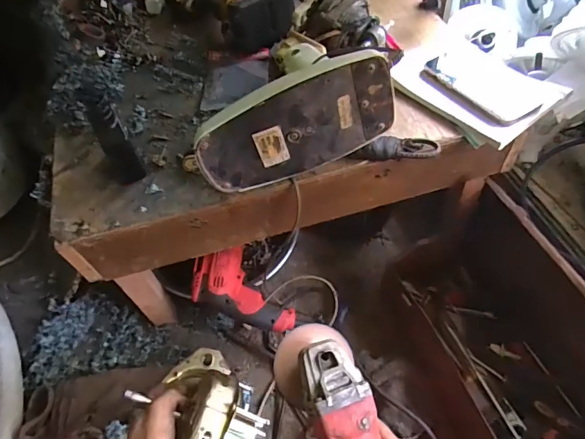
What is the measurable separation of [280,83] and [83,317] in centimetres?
59.3

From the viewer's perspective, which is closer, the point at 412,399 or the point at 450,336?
the point at 450,336

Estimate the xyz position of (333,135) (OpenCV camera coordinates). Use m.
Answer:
(0.048, -0.099, 0.509)

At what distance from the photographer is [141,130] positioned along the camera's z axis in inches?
24.36

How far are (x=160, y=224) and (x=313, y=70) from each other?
0.27m

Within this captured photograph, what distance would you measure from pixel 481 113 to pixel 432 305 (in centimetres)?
32.9

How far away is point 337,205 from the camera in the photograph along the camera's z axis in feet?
2.00

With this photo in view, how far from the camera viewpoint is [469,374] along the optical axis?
1.964 feet

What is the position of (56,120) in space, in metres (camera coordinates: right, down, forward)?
(-0.346, -0.145, 0.632)

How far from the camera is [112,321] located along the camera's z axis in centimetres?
79.6

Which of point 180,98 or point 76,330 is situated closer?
point 180,98

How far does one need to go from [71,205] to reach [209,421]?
1.043 ft

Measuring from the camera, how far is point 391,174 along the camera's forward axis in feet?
1.91

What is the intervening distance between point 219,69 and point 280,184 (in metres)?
0.25

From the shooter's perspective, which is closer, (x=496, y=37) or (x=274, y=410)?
(x=274, y=410)

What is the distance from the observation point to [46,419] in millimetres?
690

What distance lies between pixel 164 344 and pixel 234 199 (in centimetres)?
39.0

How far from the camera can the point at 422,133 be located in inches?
22.69

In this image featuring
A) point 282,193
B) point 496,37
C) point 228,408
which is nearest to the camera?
point 228,408

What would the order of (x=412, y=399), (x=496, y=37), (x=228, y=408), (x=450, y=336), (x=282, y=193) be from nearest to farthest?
1. (x=228, y=408)
2. (x=282, y=193)
3. (x=450, y=336)
4. (x=412, y=399)
5. (x=496, y=37)

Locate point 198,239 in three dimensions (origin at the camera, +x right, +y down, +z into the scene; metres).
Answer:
(-0.130, 0.027, 0.592)

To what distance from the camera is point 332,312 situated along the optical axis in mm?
758

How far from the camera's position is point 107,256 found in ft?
1.83
